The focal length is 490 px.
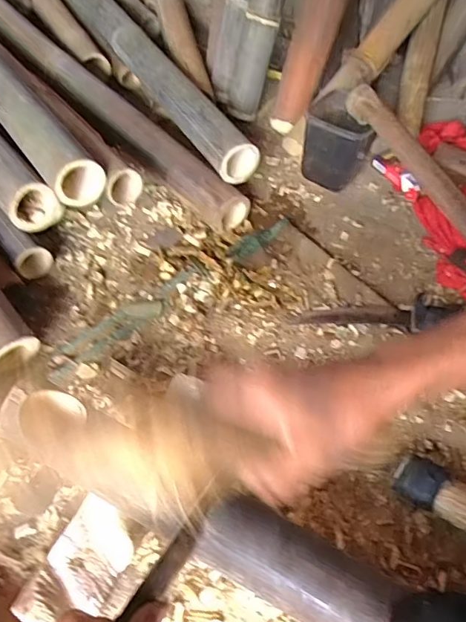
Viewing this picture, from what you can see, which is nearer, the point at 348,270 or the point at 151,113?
the point at 348,270

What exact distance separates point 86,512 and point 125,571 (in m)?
0.075

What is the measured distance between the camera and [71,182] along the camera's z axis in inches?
27.34

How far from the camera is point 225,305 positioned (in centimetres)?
72.8

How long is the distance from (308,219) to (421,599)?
580mm

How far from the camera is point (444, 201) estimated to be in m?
0.723

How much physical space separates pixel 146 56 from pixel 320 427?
0.845m

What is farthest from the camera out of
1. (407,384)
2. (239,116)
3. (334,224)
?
(239,116)

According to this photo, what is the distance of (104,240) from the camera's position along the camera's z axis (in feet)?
2.669

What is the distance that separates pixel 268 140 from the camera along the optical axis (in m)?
0.963

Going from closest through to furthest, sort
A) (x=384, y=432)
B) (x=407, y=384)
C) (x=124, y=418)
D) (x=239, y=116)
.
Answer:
(x=407, y=384) → (x=384, y=432) → (x=124, y=418) → (x=239, y=116)

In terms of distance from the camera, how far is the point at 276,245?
2.620 ft

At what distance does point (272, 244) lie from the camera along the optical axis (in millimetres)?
798

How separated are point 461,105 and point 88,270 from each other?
830mm

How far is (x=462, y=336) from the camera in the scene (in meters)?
0.348

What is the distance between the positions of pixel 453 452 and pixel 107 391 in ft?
1.439

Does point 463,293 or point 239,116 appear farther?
point 239,116

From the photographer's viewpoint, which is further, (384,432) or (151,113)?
(151,113)

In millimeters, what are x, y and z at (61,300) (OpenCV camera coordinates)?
(-262, -16, 744)

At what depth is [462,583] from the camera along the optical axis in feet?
1.673

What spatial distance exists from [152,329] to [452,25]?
902 millimetres

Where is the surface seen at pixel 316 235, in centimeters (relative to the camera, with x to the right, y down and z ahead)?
(13.7, -12.3, 82.1)

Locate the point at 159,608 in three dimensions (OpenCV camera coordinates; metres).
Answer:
(-0.060, 0.241, 0.391)
